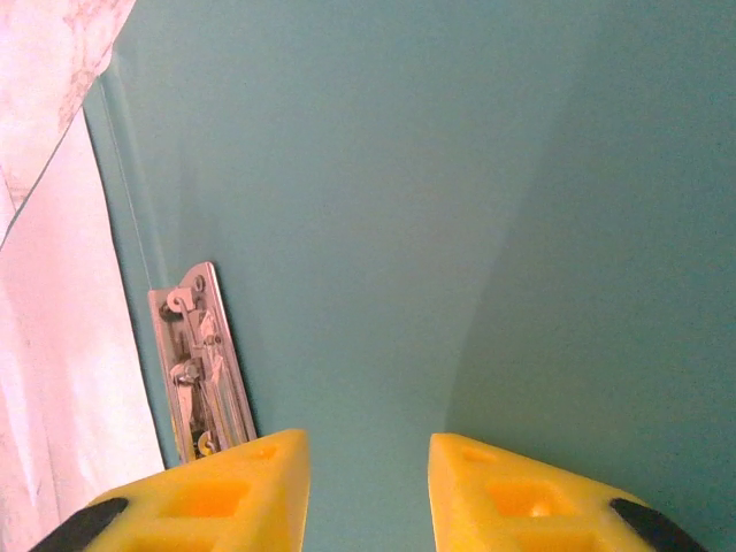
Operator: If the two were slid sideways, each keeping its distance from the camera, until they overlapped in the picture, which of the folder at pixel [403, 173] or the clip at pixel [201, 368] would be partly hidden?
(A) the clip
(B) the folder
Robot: (A) the clip
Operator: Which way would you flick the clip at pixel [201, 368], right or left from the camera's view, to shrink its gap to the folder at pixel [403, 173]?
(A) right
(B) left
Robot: (A) right
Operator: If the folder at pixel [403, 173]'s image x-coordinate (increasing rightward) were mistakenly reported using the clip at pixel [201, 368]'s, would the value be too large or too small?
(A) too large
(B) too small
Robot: (B) too small
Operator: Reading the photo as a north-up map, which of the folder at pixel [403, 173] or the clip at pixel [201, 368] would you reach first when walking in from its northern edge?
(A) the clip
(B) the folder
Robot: (B) the folder
